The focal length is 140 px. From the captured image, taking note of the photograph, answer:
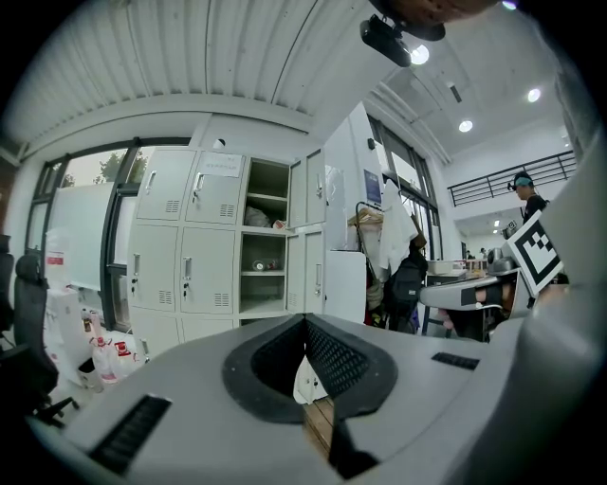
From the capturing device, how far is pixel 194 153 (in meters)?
0.626

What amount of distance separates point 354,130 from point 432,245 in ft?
11.780

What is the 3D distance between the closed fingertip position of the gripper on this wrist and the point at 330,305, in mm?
771

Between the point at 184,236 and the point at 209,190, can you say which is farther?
the point at 209,190

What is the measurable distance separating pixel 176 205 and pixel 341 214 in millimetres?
1049

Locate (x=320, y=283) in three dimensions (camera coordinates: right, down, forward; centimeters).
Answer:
(7.3, 17.3, 59.8)

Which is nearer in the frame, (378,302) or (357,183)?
(378,302)

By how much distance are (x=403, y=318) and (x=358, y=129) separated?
2773 mm

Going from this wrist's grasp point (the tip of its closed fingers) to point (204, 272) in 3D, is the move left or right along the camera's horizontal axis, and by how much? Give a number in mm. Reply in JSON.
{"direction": "left", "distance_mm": 484}

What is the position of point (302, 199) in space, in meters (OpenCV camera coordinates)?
(-0.005, -0.235, 0.742)

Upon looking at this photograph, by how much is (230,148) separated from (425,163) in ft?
20.661

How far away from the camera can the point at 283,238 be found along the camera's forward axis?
3.608 feet

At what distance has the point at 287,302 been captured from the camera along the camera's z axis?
0.749m

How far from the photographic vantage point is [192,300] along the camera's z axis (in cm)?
56.7

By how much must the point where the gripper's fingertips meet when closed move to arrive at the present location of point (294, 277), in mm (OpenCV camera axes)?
(-52, 124, 629)

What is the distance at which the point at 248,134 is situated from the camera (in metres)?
1.220

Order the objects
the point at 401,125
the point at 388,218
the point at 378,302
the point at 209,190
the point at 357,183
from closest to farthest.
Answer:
1. the point at 209,190
2. the point at 378,302
3. the point at 388,218
4. the point at 357,183
5. the point at 401,125

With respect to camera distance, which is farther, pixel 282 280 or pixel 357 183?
pixel 357 183

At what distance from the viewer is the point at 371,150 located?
198.2 cm

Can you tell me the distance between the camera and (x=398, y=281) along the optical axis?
3.378 feet

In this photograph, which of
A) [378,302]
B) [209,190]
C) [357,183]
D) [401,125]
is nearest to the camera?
[209,190]

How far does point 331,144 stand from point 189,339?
7.564 feet

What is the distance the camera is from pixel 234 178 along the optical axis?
2.326ft

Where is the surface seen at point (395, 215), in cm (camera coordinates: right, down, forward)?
(78.1, -23.8, 108.4)

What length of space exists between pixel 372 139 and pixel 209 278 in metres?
2.831

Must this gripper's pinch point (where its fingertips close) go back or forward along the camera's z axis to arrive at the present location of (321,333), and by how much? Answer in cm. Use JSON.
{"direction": "back", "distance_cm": 2.4}

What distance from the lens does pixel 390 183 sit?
3.805 feet
